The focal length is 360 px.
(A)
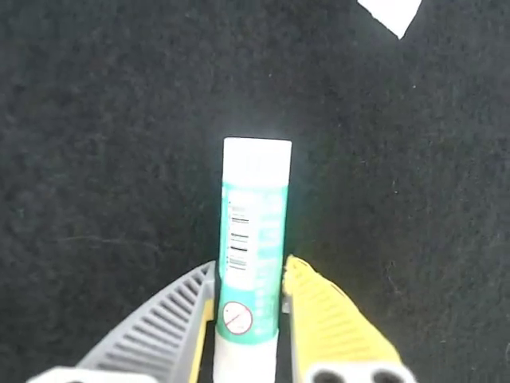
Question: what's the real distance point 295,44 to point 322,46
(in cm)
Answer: About 1.1 cm

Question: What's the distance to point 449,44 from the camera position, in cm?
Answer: About 15.0 cm

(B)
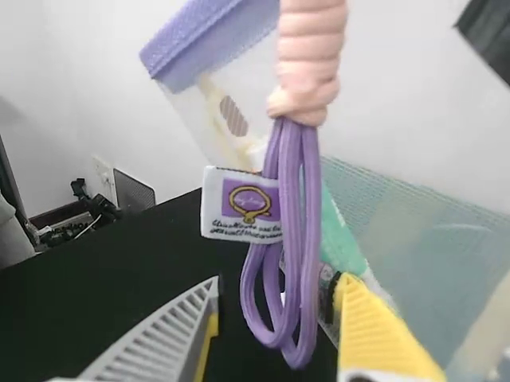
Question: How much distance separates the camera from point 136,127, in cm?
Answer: About 121.5 cm

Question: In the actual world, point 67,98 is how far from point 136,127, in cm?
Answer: About 34.8 cm

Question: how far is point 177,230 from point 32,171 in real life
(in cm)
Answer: About 131.6 cm

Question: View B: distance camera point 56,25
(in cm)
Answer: About 121.8 cm

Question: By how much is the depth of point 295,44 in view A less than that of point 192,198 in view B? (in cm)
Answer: 38.8 cm

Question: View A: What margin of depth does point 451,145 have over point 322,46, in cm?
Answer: About 2.1 cm

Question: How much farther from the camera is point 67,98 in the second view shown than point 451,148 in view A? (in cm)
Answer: 118.8 cm

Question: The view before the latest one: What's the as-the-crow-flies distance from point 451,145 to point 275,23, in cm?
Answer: About 9.3 cm

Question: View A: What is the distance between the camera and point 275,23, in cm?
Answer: About 13.4 cm

